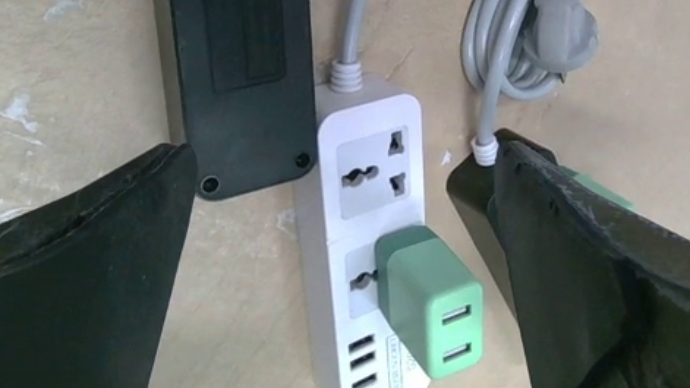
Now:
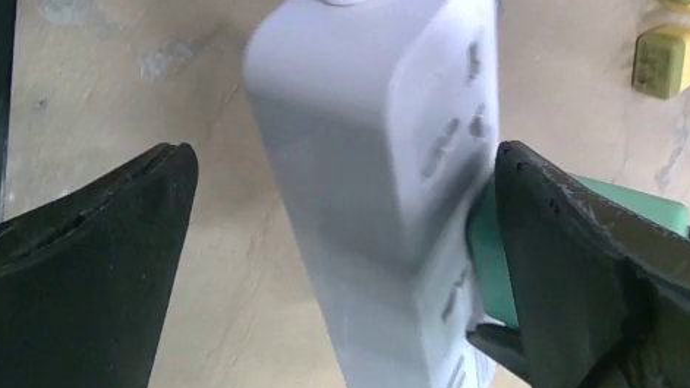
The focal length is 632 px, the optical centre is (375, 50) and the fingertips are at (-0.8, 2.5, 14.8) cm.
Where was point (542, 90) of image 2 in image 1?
[631, 123]
